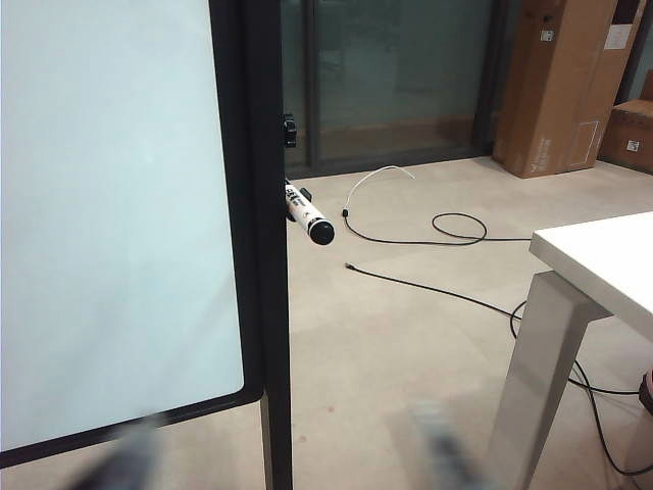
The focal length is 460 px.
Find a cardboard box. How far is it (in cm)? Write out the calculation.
Position in the image: (561, 86)
Opposite edges: (507, 73), (616, 95)
Apparent size = √((616 - 507)² + (95 - 73)²) = 111 px
Actual size ≈ 62.1 cm
Distance = focal length · actual size / apparent size = 460 · 62.1 / 111 = 257.4 cm
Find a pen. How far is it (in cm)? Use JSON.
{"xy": [308, 214], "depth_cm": 28.7}
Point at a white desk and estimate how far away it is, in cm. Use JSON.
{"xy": [597, 256], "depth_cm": 44.7}
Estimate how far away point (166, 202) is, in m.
0.294
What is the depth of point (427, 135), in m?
2.801
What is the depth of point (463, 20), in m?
2.530
